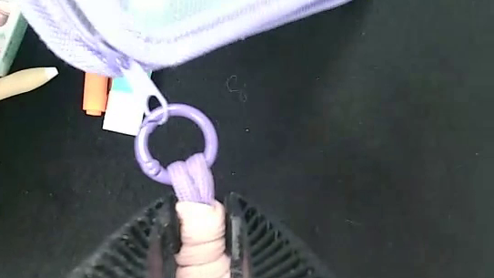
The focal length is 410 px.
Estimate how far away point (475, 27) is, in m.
0.276
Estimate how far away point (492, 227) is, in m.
0.283
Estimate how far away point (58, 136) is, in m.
0.231
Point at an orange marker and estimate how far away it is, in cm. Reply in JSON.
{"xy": [95, 83], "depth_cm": 22.3}
